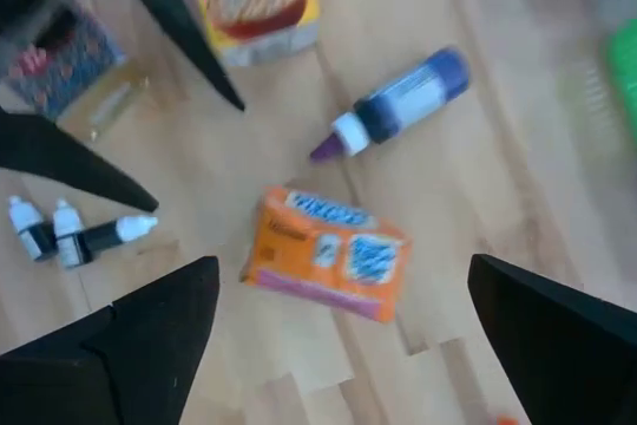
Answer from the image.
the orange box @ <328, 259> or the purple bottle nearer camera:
The orange box.
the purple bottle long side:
0.12 m.
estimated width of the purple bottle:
0.03 m.
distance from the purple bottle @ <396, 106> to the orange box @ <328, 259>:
0.14 m.
